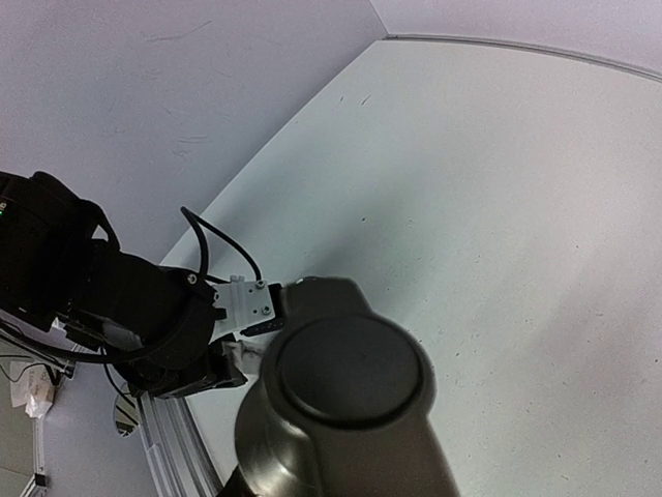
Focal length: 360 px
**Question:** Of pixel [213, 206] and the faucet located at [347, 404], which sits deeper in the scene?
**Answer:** Pixel [213, 206].

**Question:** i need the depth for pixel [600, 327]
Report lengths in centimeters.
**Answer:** 21.9 centimeters.

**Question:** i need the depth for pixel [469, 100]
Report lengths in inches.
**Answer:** 17.1 inches.

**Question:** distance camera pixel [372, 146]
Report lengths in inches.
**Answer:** 19.3 inches.

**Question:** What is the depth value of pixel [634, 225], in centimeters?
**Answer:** 23.6 centimeters.

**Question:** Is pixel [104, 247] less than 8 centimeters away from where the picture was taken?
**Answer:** Nope.

